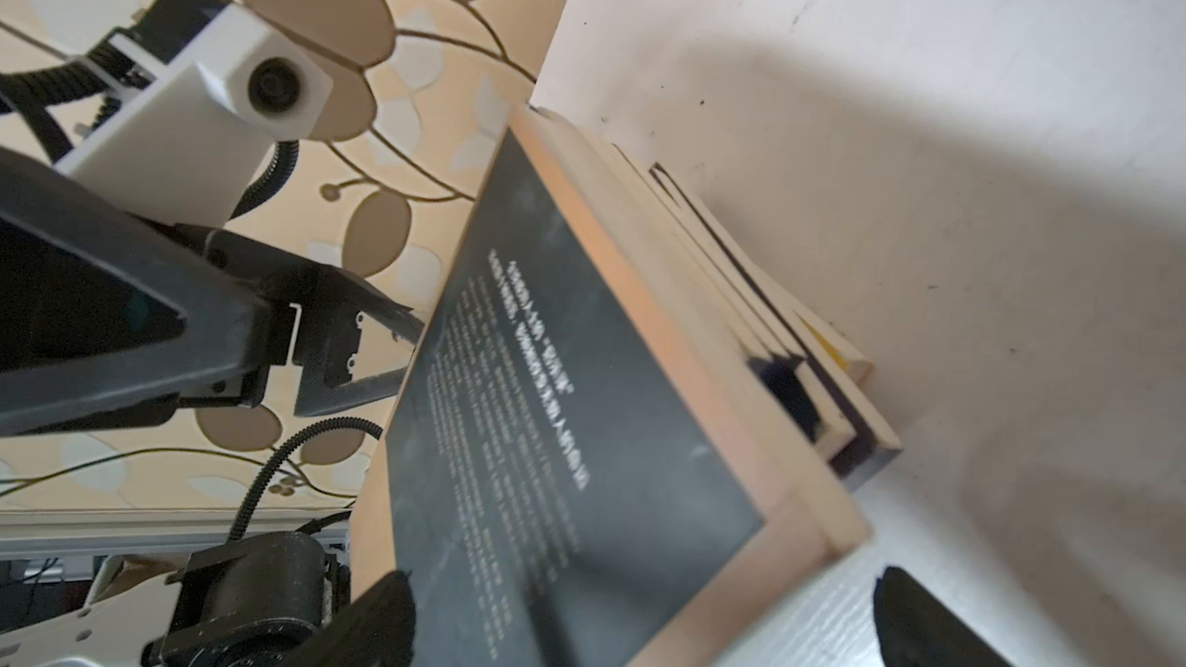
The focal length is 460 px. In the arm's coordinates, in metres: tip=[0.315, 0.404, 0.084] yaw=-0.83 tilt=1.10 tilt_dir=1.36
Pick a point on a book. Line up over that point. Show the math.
Book: pixel (606, 498)
Spot straight below the gripper: (636, 599)
Offset right in the picture ≈ 0.007 m (as if seen from straight overhead; perspective puts the point's pixel left of the landing spot)
Offset up in the picture ≈ 0.018 m
Picture right, in the arm's axes = (cos(yaw), sin(yaw)) = (cos(-0.83), sin(-0.83)) = (0.675, -0.738)
Picture up, in the arm's axes = (-sin(yaw), cos(yaw)) = (0.738, 0.675)
Move = offset right × picture right + offset up × picture up = 0.007 × (0.675, -0.738) + 0.018 × (0.738, 0.675) = (0.018, 0.007) m
Target = tip + move = (0.315, 0.404) + (0.018, 0.007) = (0.333, 0.411) m
Length of the move = √(0.018² + 0.007²) = 0.019 m
Lined up before moving (within 0.02 m)? 0.019 < 0.02, so yes
